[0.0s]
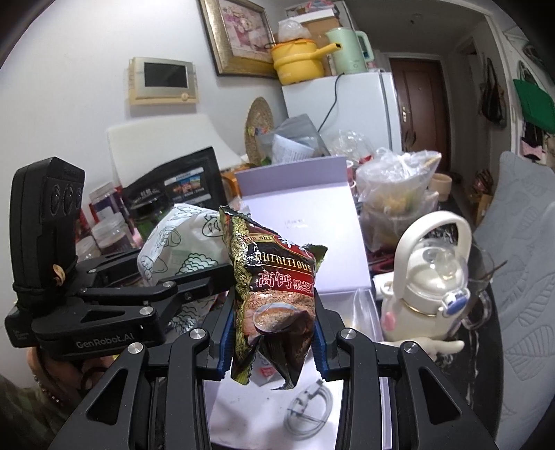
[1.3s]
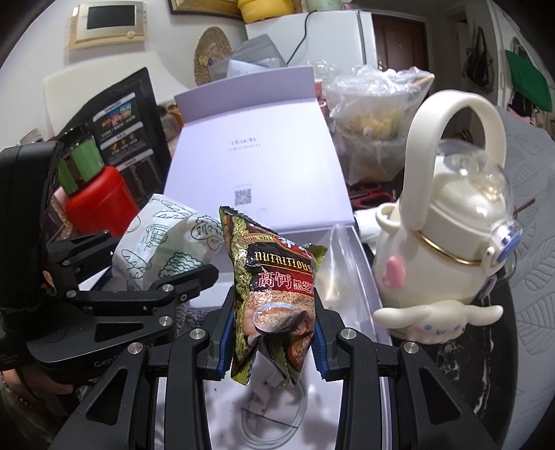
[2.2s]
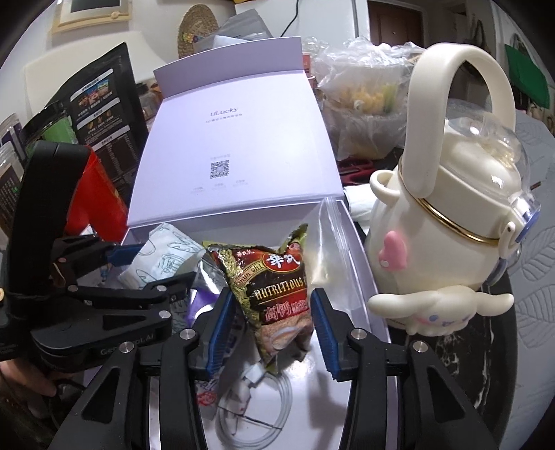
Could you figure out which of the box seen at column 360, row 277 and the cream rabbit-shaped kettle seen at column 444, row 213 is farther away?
The box is farther.
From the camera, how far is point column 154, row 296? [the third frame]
Roughly 11.5 centimeters.
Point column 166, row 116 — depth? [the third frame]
The depth is 23.6 centimeters.
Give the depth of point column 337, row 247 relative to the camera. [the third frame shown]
Approximately 15.7 centimeters.
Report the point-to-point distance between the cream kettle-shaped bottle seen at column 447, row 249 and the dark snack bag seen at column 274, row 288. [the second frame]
Straight line: 9.3 centimeters.
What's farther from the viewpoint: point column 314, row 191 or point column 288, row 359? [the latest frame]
That would be point column 314, row 191.
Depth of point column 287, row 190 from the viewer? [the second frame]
22.1 centimeters or so.
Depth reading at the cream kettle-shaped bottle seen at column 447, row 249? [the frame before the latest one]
The cream kettle-shaped bottle seen at column 447, row 249 sits about 8.5 centimeters away.
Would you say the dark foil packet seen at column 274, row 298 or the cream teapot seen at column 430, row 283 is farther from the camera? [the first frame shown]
The cream teapot, I'd say.
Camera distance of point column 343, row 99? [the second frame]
24.3 centimeters or so.
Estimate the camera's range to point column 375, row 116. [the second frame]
24.8 centimeters from the camera.
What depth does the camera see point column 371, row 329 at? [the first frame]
Around 23.5 centimeters.
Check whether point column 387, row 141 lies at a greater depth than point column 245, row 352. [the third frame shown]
Yes
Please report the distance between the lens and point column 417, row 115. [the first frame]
Its depth is about 244.5 centimeters.
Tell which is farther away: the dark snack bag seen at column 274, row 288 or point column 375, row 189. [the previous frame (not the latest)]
point column 375, row 189
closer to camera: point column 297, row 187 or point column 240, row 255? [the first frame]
I'd say point column 240, row 255.
